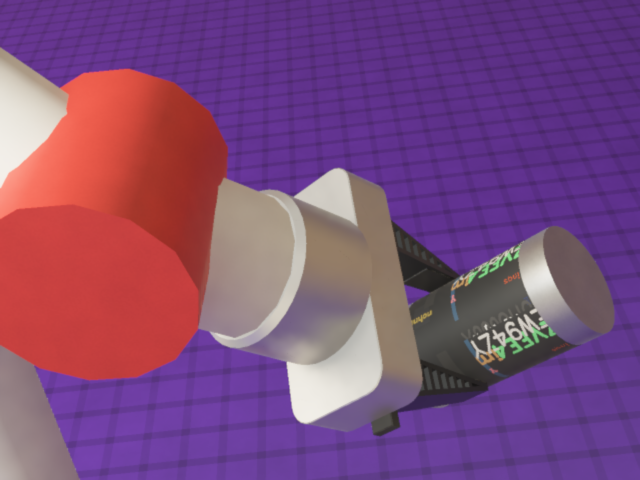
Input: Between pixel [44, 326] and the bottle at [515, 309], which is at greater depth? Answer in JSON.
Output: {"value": "bottle at [515, 309]"}
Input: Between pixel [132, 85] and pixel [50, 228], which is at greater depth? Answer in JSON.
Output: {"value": "pixel [132, 85]"}
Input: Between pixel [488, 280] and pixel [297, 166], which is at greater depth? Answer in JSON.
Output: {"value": "pixel [297, 166]"}
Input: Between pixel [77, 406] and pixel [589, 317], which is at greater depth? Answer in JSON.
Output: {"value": "pixel [77, 406]"}
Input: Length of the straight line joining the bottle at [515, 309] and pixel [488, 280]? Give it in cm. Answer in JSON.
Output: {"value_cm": 2.3}
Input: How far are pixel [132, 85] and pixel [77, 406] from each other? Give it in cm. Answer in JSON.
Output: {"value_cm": 70.0}
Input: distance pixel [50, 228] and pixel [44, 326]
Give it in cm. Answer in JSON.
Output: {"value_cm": 4.8}
